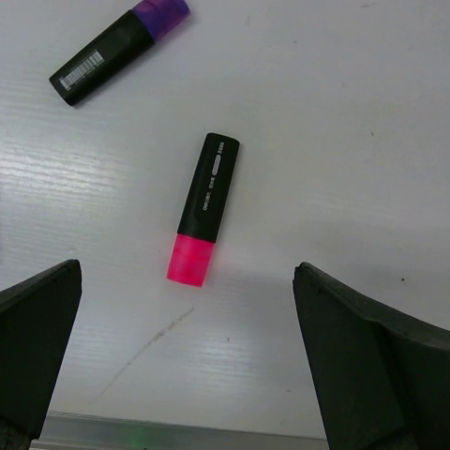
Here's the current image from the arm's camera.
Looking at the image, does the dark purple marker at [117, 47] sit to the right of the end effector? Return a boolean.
false
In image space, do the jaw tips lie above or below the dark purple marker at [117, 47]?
below
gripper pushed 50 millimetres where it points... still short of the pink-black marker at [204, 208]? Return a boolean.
true
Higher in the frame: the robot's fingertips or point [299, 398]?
the robot's fingertips
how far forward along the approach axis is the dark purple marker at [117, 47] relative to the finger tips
approx. 6.4 inches
